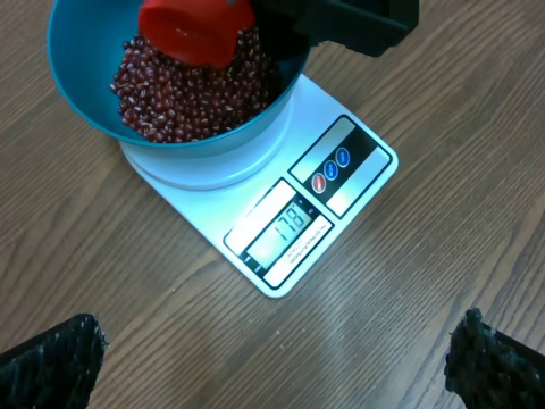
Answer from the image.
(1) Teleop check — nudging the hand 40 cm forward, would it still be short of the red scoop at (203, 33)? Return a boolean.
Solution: False
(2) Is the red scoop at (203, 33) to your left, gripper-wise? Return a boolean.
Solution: True
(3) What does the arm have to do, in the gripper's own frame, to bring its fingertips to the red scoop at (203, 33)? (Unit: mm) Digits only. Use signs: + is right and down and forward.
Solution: [-49, -68, 183]
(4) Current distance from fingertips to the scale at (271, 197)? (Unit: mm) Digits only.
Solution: 192
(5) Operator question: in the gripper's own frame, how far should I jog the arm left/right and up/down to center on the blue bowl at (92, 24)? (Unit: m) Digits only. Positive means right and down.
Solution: [-0.135, -0.074]
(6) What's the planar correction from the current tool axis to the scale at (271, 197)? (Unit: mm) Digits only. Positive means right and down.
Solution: [-8, 46]
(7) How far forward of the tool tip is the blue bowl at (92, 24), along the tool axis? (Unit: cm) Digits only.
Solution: 22.0
